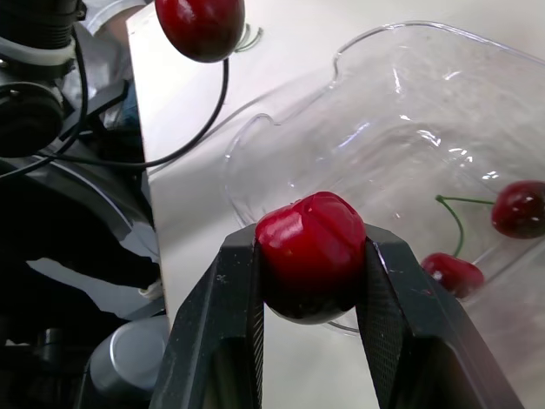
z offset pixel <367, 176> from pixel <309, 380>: 0.05 metres
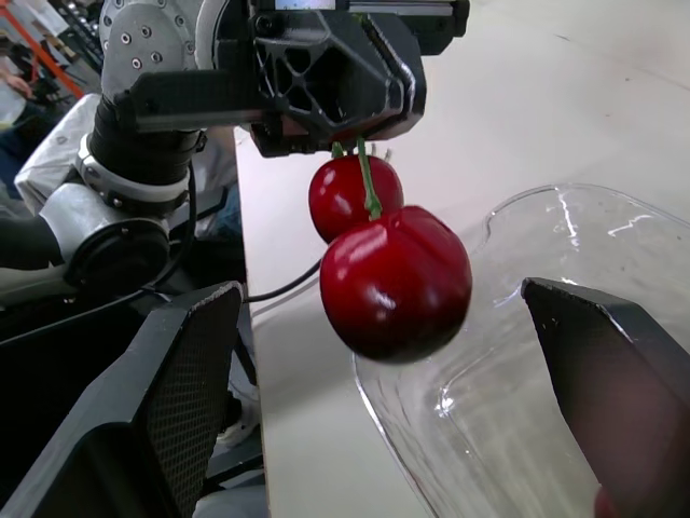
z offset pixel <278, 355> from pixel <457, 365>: 0.08 metres
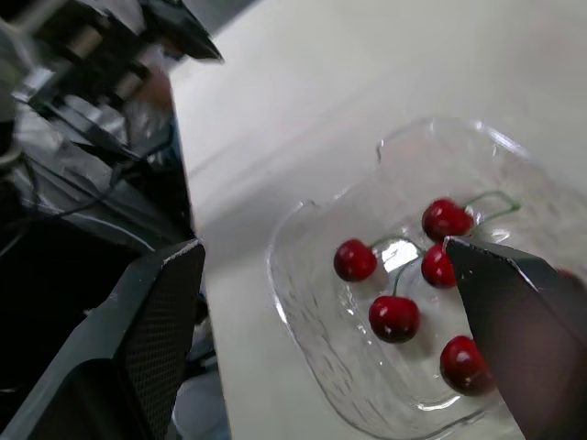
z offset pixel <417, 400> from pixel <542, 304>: 0.15 metres
